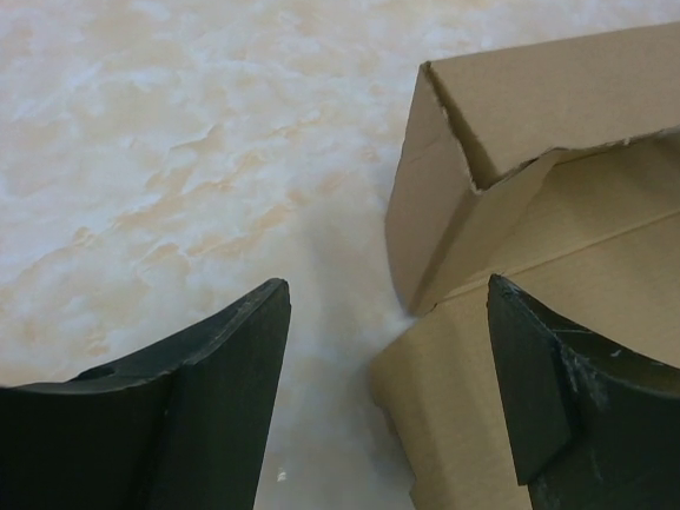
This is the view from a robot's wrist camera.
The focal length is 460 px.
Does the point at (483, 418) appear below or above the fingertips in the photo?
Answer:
Below
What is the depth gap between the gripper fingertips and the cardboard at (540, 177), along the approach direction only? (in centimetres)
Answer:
3.2
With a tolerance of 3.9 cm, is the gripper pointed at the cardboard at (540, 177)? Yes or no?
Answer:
No
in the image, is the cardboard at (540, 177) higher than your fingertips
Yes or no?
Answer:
Yes
